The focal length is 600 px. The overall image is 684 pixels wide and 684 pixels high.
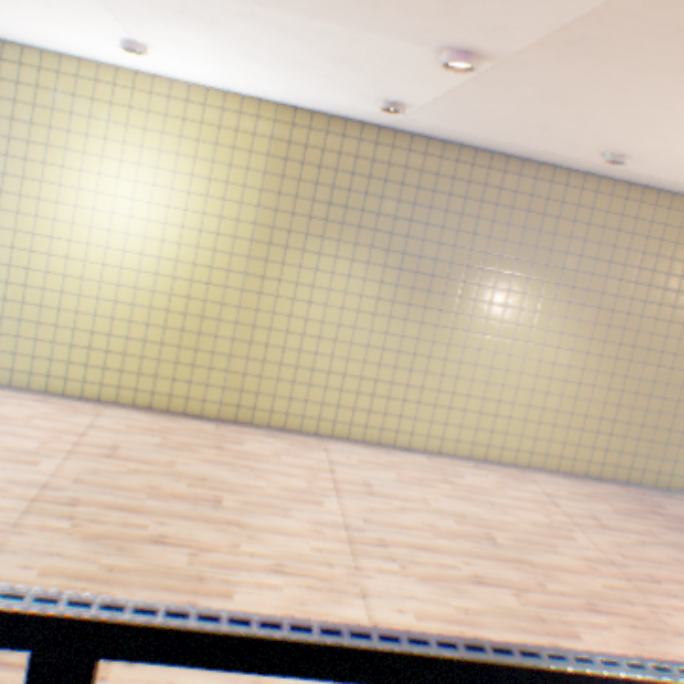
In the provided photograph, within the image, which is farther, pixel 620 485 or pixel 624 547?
pixel 620 485

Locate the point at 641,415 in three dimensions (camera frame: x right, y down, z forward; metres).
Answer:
(4.52, 1.05, 9.43)

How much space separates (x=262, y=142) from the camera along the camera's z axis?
25.4 feet

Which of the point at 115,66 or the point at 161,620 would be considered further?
the point at 115,66

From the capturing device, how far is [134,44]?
5691 millimetres

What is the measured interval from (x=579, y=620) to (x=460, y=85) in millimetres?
4862

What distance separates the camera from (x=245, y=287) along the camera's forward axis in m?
8.16

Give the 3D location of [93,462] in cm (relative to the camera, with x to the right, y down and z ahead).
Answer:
(-268, 125, 661)

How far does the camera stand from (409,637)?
1.31m

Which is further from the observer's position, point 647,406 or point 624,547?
point 647,406

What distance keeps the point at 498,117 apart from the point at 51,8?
4.34 m

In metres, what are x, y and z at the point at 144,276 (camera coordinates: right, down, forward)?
(-2.65, -0.91, 7.95)

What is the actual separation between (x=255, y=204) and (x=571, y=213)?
449cm

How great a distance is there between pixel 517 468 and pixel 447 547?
308cm

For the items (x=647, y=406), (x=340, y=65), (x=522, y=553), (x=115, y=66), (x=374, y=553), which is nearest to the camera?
(x=340, y=65)

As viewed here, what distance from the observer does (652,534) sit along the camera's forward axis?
26.2 ft

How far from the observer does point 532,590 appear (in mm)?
6105

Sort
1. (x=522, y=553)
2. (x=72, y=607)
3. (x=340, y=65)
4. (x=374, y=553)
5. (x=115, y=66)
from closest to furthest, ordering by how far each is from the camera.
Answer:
1. (x=72, y=607)
2. (x=340, y=65)
3. (x=374, y=553)
4. (x=522, y=553)
5. (x=115, y=66)

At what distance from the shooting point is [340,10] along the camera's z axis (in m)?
3.64

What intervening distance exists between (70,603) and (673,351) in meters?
9.77

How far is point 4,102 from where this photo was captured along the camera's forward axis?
7197 millimetres

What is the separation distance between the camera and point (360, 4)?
11.4 ft

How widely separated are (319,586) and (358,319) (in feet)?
12.9
